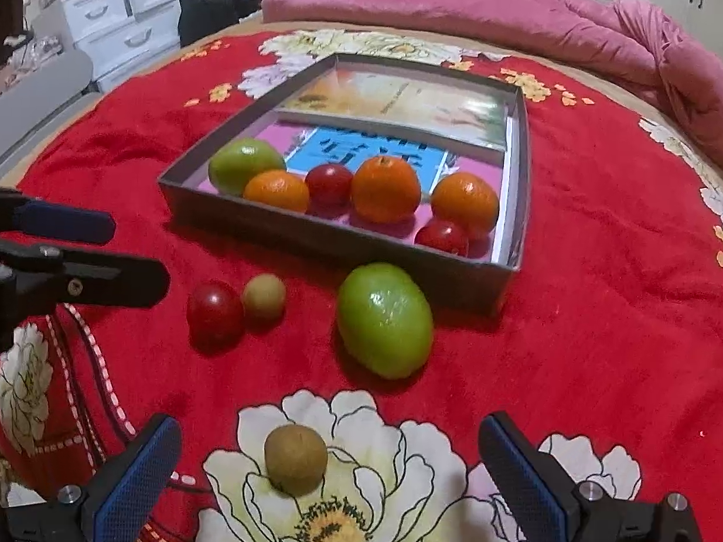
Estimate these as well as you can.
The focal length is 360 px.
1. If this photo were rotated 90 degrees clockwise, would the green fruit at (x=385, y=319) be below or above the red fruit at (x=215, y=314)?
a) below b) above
a
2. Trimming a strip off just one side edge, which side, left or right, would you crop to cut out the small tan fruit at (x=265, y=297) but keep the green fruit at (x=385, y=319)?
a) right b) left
b
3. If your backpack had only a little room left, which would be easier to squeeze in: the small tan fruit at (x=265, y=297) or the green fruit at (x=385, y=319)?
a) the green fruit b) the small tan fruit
b
